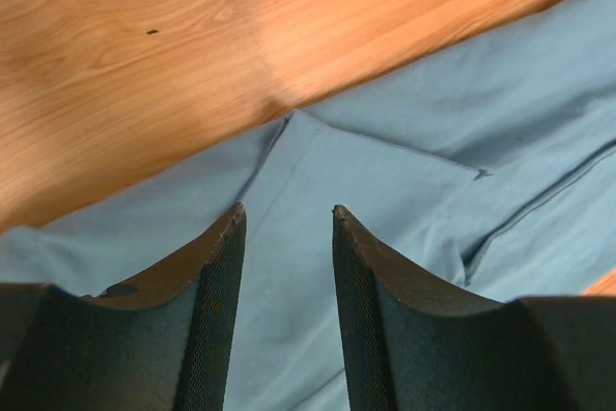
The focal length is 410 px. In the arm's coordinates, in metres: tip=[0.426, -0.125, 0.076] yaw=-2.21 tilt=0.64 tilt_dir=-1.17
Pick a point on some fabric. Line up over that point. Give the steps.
Fabric: pixel (472, 157)
Going straight down, the gripper lands at: (243, 167)
Offset right in the image ≈ 0.144 m
Offset up in the image ≈ -0.008 m, after correcting for the viewing angle (in raw pixels, the point is above the landing spot)
Image right, in the arm's axes = (cos(yaw), sin(yaw)) = (cos(-2.21), sin(-2.21)) = (-0.597, -0.803)
Image up, in the arm's axes = (-sin(yaw), cos(yaw)) = (0.803, -0.597)
Move = offset right × image right + offset up × image up = 0.144 × (-0.597, -0.803) + (-0.008) × (0.803, -0.597) = (-0.092, -0.111) m
New position = tip + move = (0.426, -0.125) + (-0.092, -0.111) = (0.334, -0.236) m
Length of the move = √((-0.092)² + (-0.111)²) = 0.144 m
Lined up before moving (within 0.02 m)? 0.144 ≥ 0.02, so no
